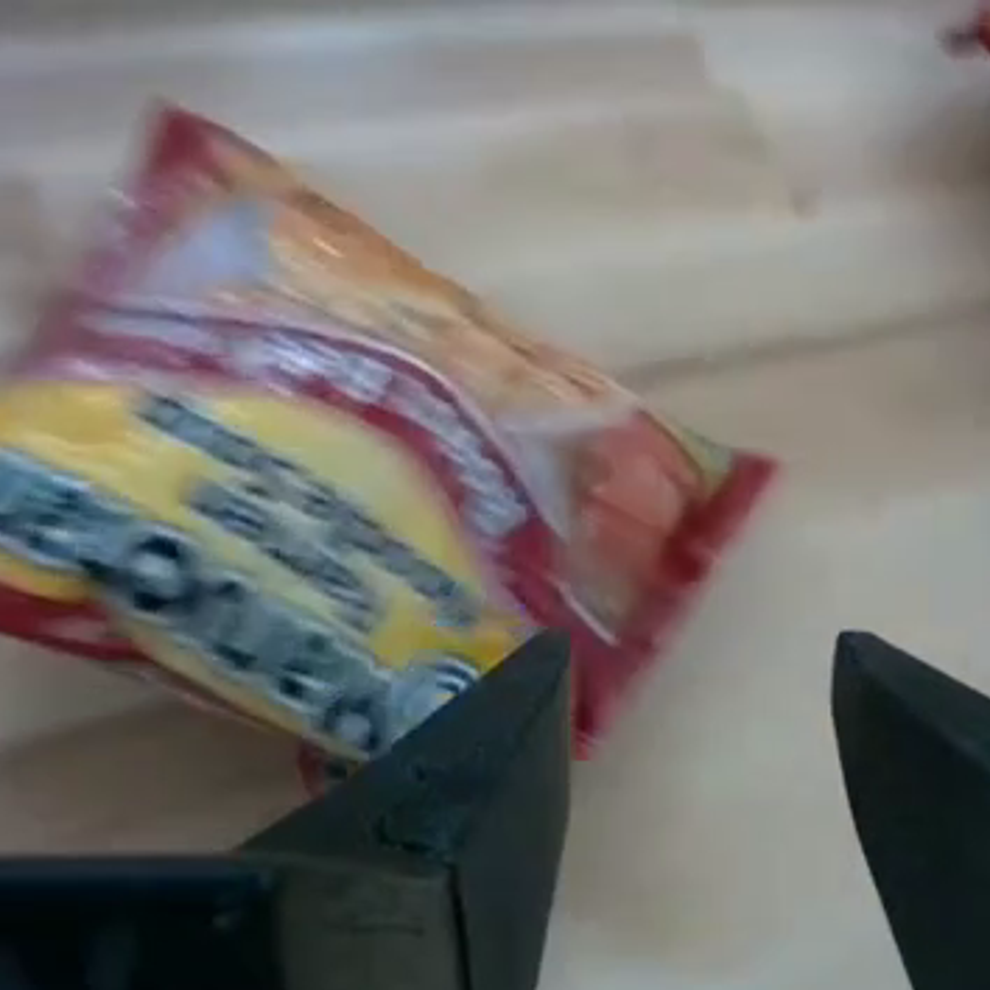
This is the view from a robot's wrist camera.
Question: How far forward must the end effector still travel before its fingertips draw even with the orange-yellow Maruchan packet @ (283, 485)?
Answer: 5.0 centimeters

Question: Give me the in-plane correction for aiming the gripper at the orange-yellow Maruchan packet @ (283, 485).
Answer: 6.8 centimeters to the left / 0.7 centimeters up

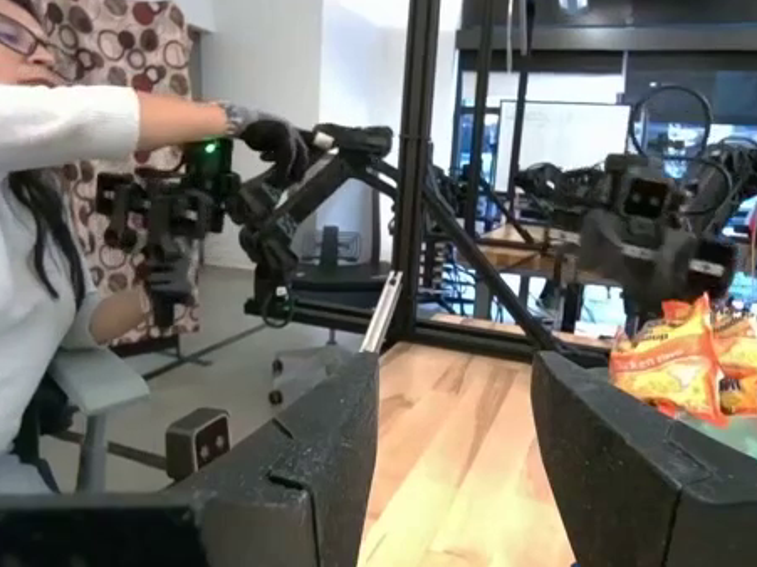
Question: How far forward must the end effector still travel before its fingertips draw even with the packet @ (663, 361)?
Answer: 34.3 centimeters

